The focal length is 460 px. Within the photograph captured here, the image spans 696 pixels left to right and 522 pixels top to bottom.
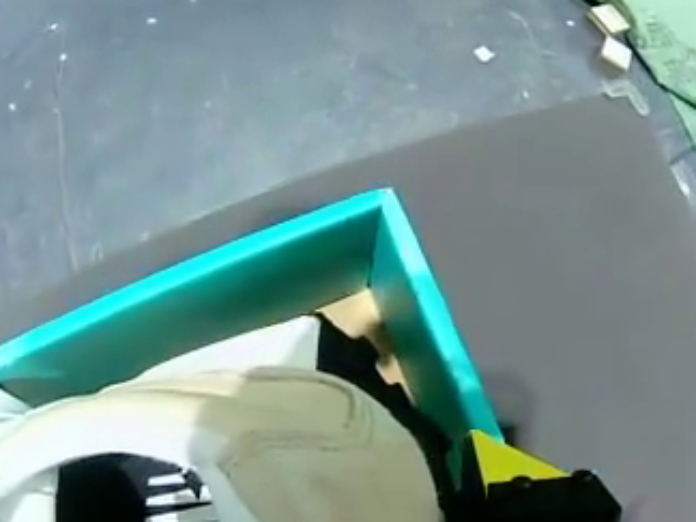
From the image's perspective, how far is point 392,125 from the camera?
115.7 centimetres

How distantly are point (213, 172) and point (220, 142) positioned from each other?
0.087 meters

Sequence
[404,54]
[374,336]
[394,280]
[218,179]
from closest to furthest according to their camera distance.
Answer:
[394,280]
[374,336]
[218,179]
[404,54]

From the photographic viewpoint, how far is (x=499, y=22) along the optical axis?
4.096 feet

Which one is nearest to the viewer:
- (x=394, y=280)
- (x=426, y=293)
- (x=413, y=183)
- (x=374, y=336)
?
(x=426, y=293)

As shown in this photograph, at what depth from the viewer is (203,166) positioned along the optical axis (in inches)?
44.75

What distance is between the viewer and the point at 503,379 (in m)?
0.281

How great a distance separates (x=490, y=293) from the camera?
29.5 cm

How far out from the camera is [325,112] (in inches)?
45.96

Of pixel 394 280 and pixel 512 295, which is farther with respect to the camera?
pixel 512 295

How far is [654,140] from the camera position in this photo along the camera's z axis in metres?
0.321

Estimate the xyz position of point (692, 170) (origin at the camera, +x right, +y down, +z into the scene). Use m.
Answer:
(1.116, -0.312, 1.161)

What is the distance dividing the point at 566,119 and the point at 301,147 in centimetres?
88.7

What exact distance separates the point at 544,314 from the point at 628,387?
0.290 feet

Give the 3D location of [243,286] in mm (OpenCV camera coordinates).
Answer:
(-41, 10, 177)

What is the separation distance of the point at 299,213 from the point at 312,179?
0.089 ft

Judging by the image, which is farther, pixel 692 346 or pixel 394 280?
pixel 692 346

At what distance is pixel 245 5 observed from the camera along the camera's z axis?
1.268 meters

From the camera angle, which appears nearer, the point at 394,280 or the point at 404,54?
the point at 394,280

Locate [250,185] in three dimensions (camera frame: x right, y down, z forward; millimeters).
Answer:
(-249, -188, 1120)

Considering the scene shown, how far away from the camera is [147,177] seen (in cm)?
113.4

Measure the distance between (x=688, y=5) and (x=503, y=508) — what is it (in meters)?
2.184

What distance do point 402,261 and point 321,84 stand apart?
1147 mm
